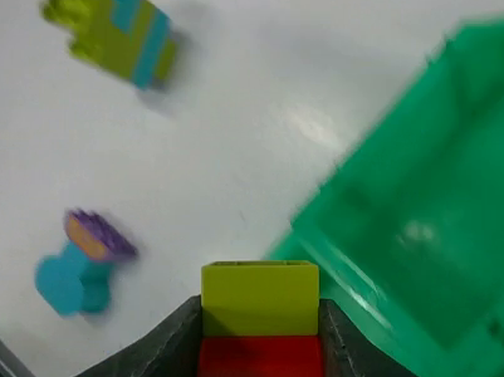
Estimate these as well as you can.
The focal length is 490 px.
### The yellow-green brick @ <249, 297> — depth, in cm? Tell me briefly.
The depth of the yellow-green brick @ <249, 297> is 13.1 cm.

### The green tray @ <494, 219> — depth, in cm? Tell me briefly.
The depth of the green tray @ <494, 219> is 30.8 cm.

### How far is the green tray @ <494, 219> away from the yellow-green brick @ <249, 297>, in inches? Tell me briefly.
The straight-line distance between the green tray @ <494, 219> and the yellow-green brick @ <249, 297> is 9.0 in.

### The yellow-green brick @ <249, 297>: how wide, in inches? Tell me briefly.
The estimated width of the yellow-green brick @ <249, 297> is 0.8 in.

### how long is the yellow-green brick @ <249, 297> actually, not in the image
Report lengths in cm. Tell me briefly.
The estimate for the length of the yellow-green brick @ <249, 297> is 3.1 cm.

